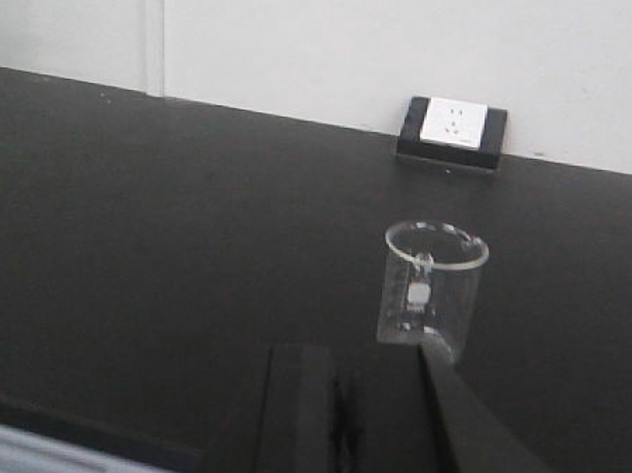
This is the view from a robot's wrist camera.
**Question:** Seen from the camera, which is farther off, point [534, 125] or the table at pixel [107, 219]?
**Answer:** Point [534, 125]

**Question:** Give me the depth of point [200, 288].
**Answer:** Approximately 61.1 cm

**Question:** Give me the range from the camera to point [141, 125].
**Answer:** Approximately 101.4 cm

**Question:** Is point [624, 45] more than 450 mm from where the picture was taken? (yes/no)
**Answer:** Yes

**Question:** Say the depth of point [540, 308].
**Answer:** Approximately 62.7 cm

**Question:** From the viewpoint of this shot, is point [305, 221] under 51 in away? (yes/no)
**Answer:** Yes

